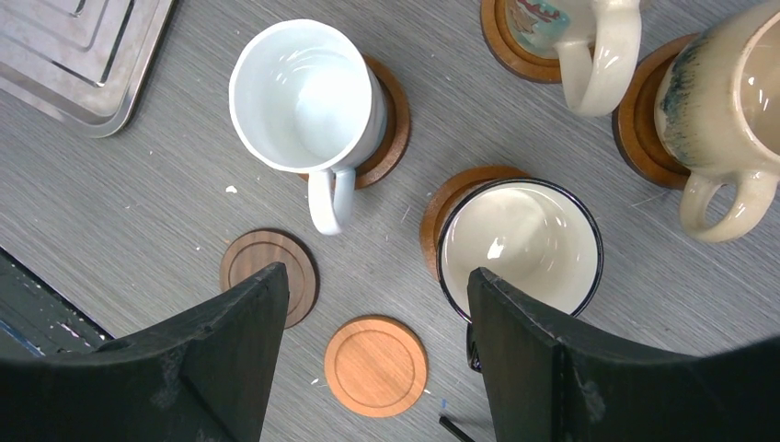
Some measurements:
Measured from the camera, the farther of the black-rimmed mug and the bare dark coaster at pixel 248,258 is the bare dark coaster.
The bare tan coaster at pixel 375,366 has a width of 9.1 cm.
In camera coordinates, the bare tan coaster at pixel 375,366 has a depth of 33.9 cm.
